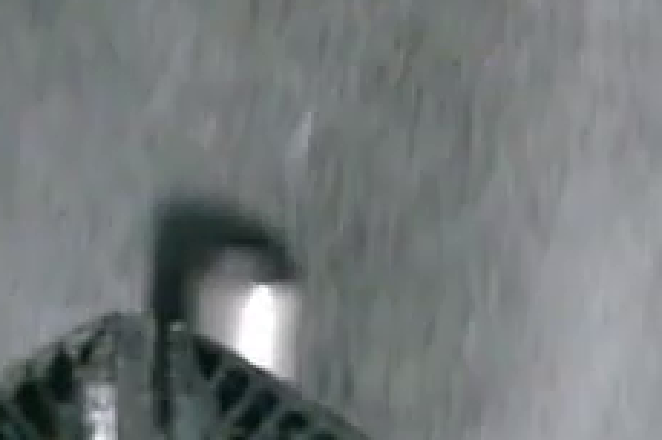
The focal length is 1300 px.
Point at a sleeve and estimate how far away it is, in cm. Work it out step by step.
Location: (243, 312)
Edge pixels: (194, 279), (299, 334)
Apparent size = √((299 − 194)² + (334 − 279)²) = 119 px
Real size ≈ 1.8 cm
Depth = focal length × real size ÷ apparent size = 1300 × 1.8 ÷ 119 = 19.7 cm
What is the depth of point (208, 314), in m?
0.198
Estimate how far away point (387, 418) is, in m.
0.200
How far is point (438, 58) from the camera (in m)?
0.194
